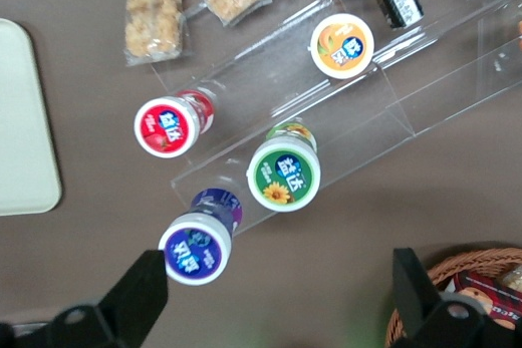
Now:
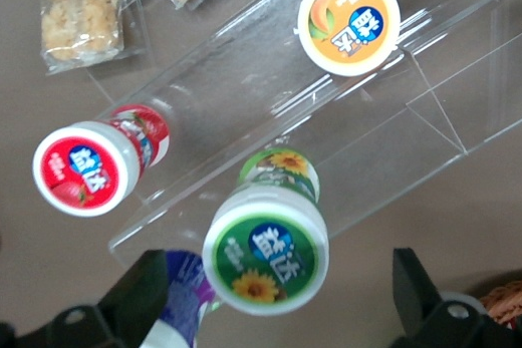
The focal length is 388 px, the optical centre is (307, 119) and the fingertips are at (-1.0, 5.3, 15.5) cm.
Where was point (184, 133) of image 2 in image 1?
[223, 114]
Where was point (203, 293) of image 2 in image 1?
[235, 215]
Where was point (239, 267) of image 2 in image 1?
[268, 180]
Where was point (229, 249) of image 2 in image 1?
[264, 168]
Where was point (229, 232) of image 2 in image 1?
[264, 158]
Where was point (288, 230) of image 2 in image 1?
[298, 159]
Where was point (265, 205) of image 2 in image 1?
[287, 145]
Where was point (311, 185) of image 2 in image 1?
[312, 144]
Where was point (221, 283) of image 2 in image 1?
[257, 189]
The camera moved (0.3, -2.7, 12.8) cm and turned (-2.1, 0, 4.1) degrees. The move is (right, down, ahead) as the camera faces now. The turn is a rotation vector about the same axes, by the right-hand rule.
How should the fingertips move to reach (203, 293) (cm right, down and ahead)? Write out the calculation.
Match in image 1: (235, 215)
Lens distortion: small
Corrected for the turn = (235, 215) rotated by (2.1, 0, -4.1) degrees = (242, 205)
Shift in y = 205 - 293 = -88 px
Pixels from centre = 205 - 119 = 86 px
Depth = (focal length * move down - pixels from centre * move ahead) / shift = (388 * (-2.7) - 86 * 12.8) / (-88) = (-1047.6 - 1100.8) / (-88) = -2148.4 / (-88) = 24.4 cm
Right of the camera = (x - centre x) * depth / focal length = (203 - 307) * 24.4 / 388 = -6.5 cm
Down from the camera = (y - centre y) * depth / focal length = (293 - 119) * 24.4 / 388 = 10.9 cm
From the fingertips = (right, down, depth) - fingertips = (-6.5, 10.9, 24.4) - (-1.0, 5.3, 15.5) = (-5.5, 5.6, 8.9) cm
If I closed now, would that point be between the fingertips? no
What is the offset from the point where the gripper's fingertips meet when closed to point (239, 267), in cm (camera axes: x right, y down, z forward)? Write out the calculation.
Match in image 1: (268, 180)
Lens distortion: small
Corrected for the turn = (268, 180) rotated by (2.1, 0, -4.1) degrees = (272, 168)
Shift in y = 168 - 267 = -99 px
Pixels from centre = 168 - 119 = 49 px
Depth = (focal length * move down - pixels from centre * move ahead) / shift = (388 * (-2.7) - 49 * 12.8) / (-99) = (-1047.6 - 627.2) / (-99) = -1674.8 / (-99) = 16.9 cm
Right of the camera = (x - centre x) * depth / focal length = (239 - 307) * 16.9 / 388 = -3.0 cm
Down from the camera = (y - centre y) * depth / focal length = (267 - 119) * 16.9 / 388 = 6.4 cm
From the fingertips = (right, down, depth) - fingertips = (-3.0, 6.4, 16.9) - (-1.0, 5.3, 15.5) = (-2.0, 1.1, 1.4) cm
If I closed now, would that point be between the fingertips? maybe
